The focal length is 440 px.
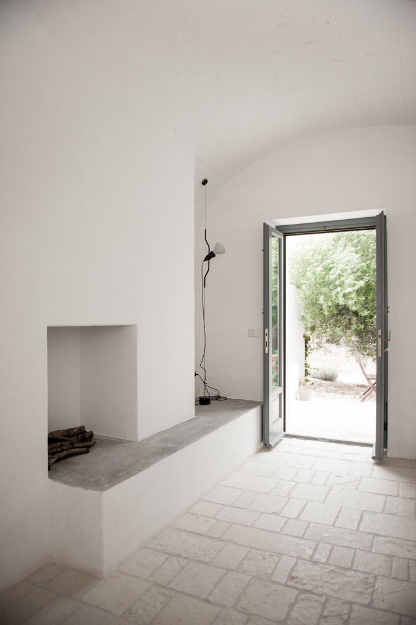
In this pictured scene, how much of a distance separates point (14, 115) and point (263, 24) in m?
1.58

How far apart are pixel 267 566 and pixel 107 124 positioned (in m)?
2.81

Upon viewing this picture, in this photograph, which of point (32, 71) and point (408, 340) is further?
point (408, 340)

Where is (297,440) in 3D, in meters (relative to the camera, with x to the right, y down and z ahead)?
(0.96, 1.38, 4.75)

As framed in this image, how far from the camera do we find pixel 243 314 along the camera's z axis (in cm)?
487

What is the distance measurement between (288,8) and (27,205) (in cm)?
186

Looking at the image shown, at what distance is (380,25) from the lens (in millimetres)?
2736

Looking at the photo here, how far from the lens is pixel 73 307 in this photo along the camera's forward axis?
260 centimetres

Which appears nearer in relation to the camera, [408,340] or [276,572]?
[276,572]

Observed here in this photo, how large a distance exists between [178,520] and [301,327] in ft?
21.1

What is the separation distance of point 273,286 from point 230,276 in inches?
20.3

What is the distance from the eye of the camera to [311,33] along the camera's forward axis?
2807mm

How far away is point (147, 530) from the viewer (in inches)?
103

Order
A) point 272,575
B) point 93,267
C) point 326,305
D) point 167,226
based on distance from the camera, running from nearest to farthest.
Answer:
point 272,575 → point 93,267 → point 167,226 → point 326,305

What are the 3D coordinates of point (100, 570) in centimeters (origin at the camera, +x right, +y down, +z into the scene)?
(-54, 131, 225)

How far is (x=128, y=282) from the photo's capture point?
3080mm

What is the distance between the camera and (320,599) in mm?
2090

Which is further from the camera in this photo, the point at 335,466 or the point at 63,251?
the point at 335,466

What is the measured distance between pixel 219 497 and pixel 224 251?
2499 millimetres

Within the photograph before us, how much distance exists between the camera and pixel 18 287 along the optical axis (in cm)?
225

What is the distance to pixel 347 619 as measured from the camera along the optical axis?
76.7 inches

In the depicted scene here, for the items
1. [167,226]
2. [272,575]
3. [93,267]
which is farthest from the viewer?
[167,226]

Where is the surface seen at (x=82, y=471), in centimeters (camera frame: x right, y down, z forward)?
(-73, 92, 256)
